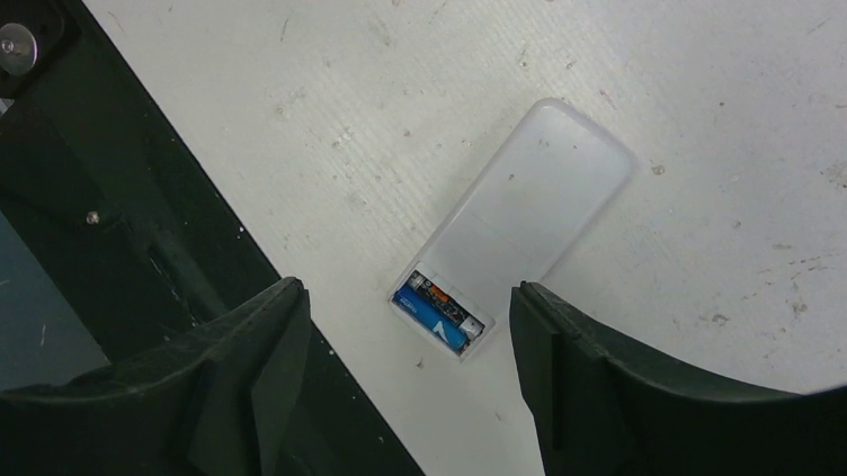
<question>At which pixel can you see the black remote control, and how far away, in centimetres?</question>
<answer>no black remote control visible</answer>
